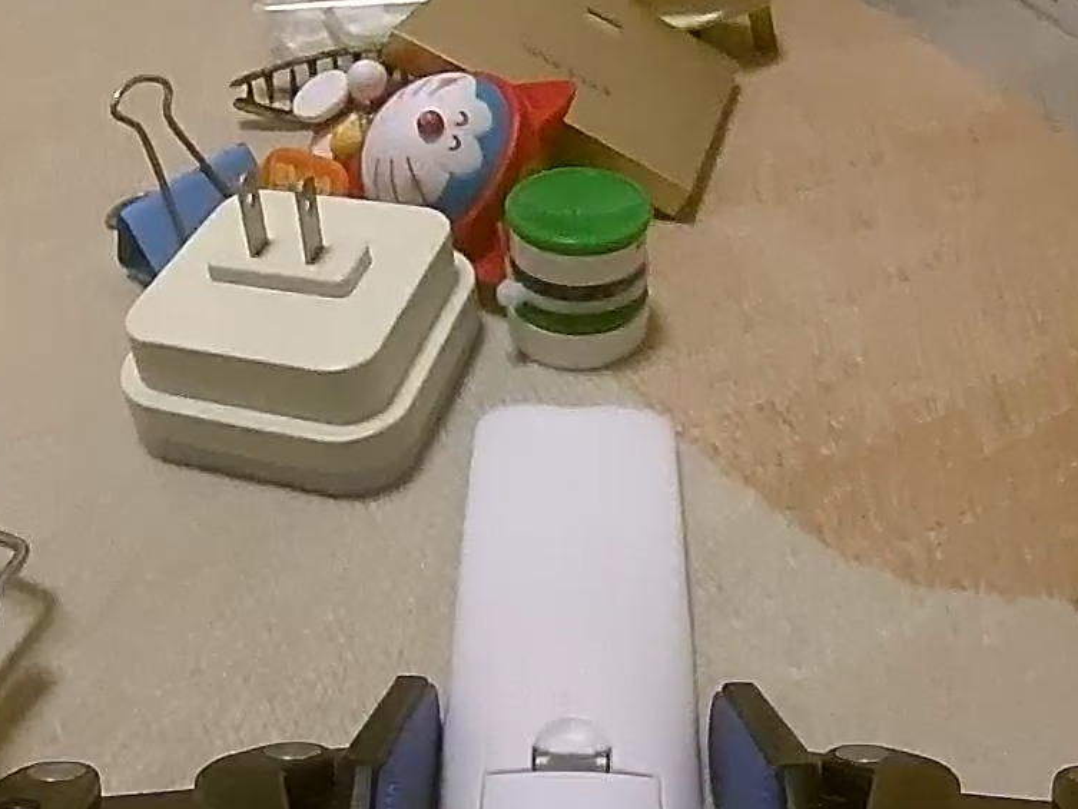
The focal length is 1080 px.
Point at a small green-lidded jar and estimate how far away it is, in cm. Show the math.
Position in the image: (579, 284)
Edges: (573, 371), (576, 166)
Apparent span = √((576 − 573)² + (371 − 166)²) = 205 px
Physical span ≈ 4.3 cm
Distance = focal length × physical span ÷ apparent span = 1080 × 4.3 ÷ 205 = 22.7 cm
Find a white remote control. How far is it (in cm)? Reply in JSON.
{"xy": [570, 606], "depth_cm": 14.7}
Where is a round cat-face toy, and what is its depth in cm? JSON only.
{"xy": [443, 141], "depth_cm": 22.1}
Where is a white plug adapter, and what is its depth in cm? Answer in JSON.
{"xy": [307, 350], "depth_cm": 18.6}
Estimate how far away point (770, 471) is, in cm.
20.4
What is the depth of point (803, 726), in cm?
16.6
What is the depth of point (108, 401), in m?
0.216
